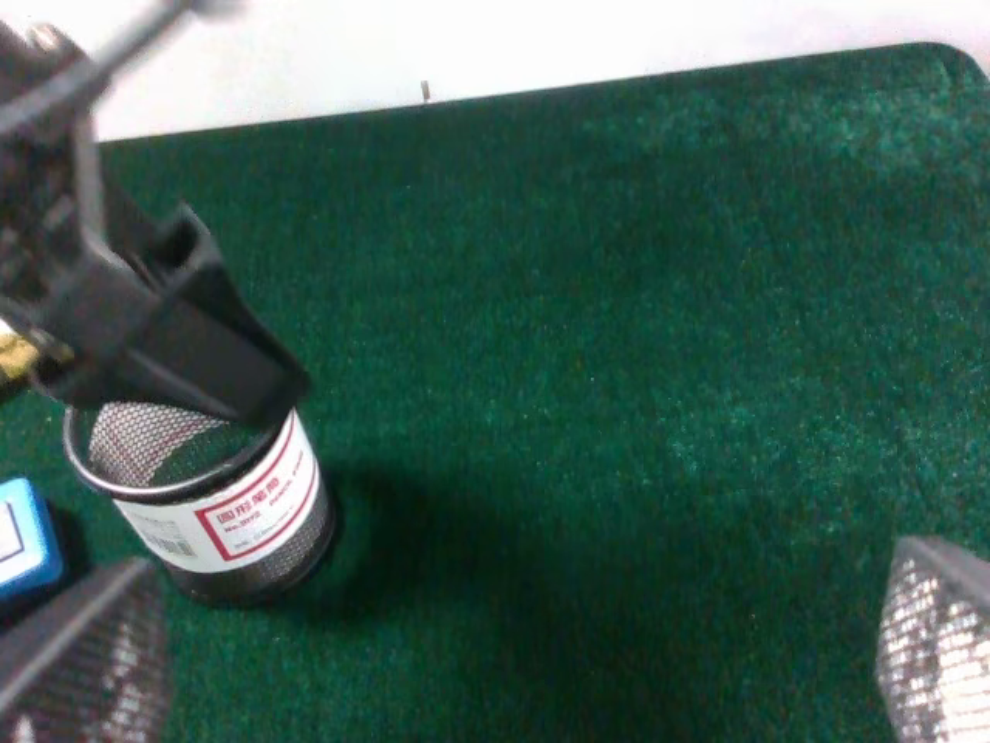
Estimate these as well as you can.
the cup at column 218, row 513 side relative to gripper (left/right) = left
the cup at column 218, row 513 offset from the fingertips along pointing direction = 20.7 centimeters
